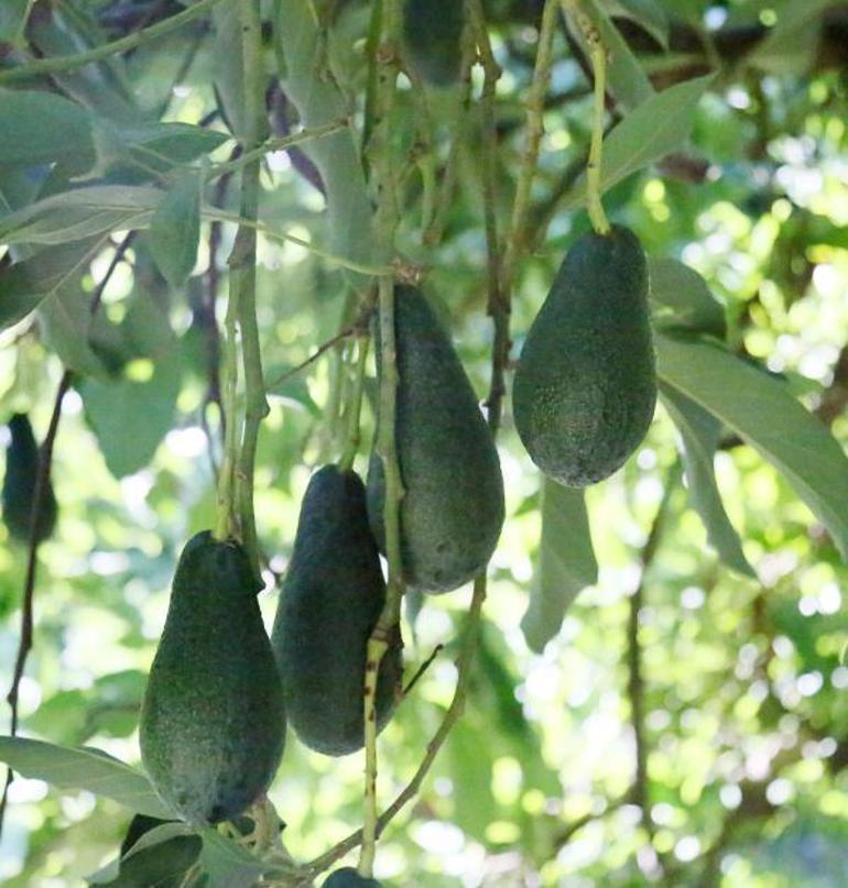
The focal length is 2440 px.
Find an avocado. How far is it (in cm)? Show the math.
Location: (438, 458)
Edge pixels: (419, 291), (452, 588)
Apparent size = √((452 − 419)² + (588 − 291)²) = 299 px
Actual size ≈ 11.2 cm
Distance from the camera = focal length × actual size ÷ apparent size = 2440 × 11.2 ÷ 299 = 91.4 cm
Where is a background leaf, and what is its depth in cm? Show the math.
Location: (558, 563)
Edge pixels: (539, 651), (572, 489)
Apparent size = √((572 − 539)² + (651 − 489)²) = 165 px
Actual size ≈ 7.9 cm
Distance from the camera = focal length × actual size ÷ apparent size = 2440 × 7.9 ÷ 165 = 116.8 cm
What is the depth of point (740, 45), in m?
1.539
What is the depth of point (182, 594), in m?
0.881
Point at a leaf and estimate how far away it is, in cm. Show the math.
Location: (705, 477)
Edge pixels: (676, 391), (738, 571)
Apparent size = √((738 − 676)² + (571 − 391)²) = 190 px
Actual size ≈ 9.0 cm
Distance from the camera = focal length × actual size ÷ apparent size = 2440 × 9.0 ÷ 190 = 115.6 cm
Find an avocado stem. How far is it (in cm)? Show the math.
Location: (355, 407)
Edge pixels: (346, 471), (365, 335)
Apparent size = √((365 − 346)² + (471 − 335)²) = 137 px
Actual size ≈ 5.5 cm
Distance from the camera = focal length × actual size ÷ apparent size = 2440 × 5.5 ÷ 137 = 98.0 cm
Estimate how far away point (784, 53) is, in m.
1.471
